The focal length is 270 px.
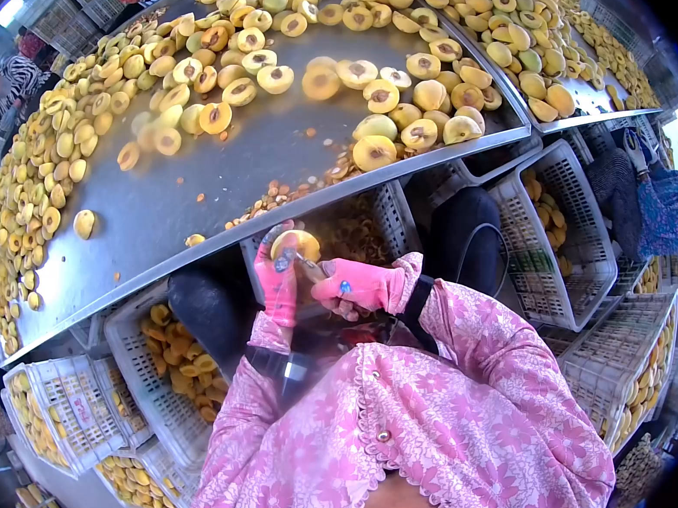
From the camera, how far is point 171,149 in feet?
1.410

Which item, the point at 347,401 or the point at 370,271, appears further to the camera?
the point at 370,271

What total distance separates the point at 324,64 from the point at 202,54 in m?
0.334

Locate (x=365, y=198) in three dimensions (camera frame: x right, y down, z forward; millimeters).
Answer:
(81, -165, 780)

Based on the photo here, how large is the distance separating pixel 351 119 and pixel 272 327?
380mm

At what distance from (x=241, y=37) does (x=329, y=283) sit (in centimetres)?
58.6

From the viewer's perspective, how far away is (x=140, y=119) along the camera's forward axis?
0.454 m

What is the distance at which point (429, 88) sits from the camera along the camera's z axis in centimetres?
40.5

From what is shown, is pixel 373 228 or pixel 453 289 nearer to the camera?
pixel 453 289

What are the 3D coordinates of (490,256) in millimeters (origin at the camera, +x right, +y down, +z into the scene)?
(257, 3, 399)

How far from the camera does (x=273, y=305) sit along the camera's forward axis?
360 millimetres

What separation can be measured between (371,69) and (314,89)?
0.381 feet

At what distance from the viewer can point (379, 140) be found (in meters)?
0.383

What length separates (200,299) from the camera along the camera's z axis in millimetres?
364

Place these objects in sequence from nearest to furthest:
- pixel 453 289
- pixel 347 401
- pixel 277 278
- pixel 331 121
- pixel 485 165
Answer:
pixel 347 401
pixel 453 289
pixel 277 278
pixel 331 121
pixel 485 165

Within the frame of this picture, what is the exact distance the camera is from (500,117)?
443 millimetres

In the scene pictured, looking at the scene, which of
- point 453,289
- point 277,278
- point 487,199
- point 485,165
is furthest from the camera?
point 485,165

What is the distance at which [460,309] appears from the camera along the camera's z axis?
29.8 cm

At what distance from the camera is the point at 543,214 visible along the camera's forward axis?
0.749 metres

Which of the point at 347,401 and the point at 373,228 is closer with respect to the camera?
the point at 347,401

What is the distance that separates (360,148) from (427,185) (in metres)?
0.473

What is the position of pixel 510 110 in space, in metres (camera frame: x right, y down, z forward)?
(0.368, -0.302, 0.416)

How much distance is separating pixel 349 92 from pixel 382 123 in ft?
0.382
